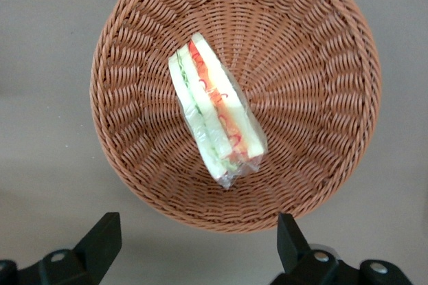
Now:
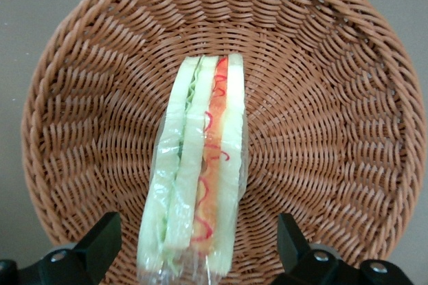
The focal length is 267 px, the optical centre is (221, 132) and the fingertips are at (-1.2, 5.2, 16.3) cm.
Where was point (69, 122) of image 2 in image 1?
[132, 145]
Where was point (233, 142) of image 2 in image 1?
[225, 85]
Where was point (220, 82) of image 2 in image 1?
[197, 57]
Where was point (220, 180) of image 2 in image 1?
[229, 109]
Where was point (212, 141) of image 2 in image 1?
[213, 93]
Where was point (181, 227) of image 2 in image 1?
[223, 145]
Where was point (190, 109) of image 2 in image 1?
[190, 85]
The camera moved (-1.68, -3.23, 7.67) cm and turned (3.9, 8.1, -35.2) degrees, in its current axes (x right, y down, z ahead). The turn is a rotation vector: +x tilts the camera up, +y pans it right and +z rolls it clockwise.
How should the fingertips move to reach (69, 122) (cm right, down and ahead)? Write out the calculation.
In image 1: (132, 145)
Lens distortion: small
Corrected for the turn = (132, 145) rotated by (-3.9, -8.1, 35.2) degrees = (94, 95)
Disparity in y = 95 - 122 = -27 px
Pixels from centre = 95 - 132 = -37 px
Depth = (focal length * move down - pixels from centre * move ahead) / disparity = (267 * (-3.23) - (-37) * 7.67) / (-27) = (-862.41 - (-283.79)) / (-27) = -578.62 / (-27) = 21.4 cm
Right of the camera = (x - centre x) * depth / focal length = (69 - 221) * 21.4 / 267 = -12.2 cm
Down from the camera = (y - centre y) * depth / focal length = (122 - 132) * 21.4 / 267 = -0.8 cm
From the fingertips = (right, down, depth) - fingertips = (-12.2, -0.8, 21.4) - (-1.2, 5.2, 16.3) = (-11.0, -6.0, 5.1) cm
Would closing now pinch that exact spot? no
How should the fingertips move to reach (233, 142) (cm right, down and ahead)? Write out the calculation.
In image 1: (225, 85)
Lens distortion: small
Corrected for the turn = (225, 85) rotated by (-3.9, -8.1, 35.2) degrees = (210, 102)
Disparity in y = 102 - 142 = -40 px
Pixels from centre = 102 - 132 = -30 px
Depth = (focal length * move down - pixels from centre * move ahead) / disparity = (267 * (-3.23) - (-30) * 7.67) / (-40) = (-862.41 - (-230.1)) / (-40) = -632.31 / (-40) = 15.8 cm
Right of the camera = (x - centre x) * depth / focal length = (233 - 221) * 15.8 / 267 = 0.7 cm
Down from the camera = (y - centre y) * depth / focal length = (142 - 132) * 15.8 / 267 = 0.6 cm
From the fingertips = (right, down, depth) - fingertips = (0.7, 0.6, 15.8) - (-1.2, 5.2, 16.3) = (1.9, -4.6, -0.5) cm
Would closing now pinch that exact spot? no
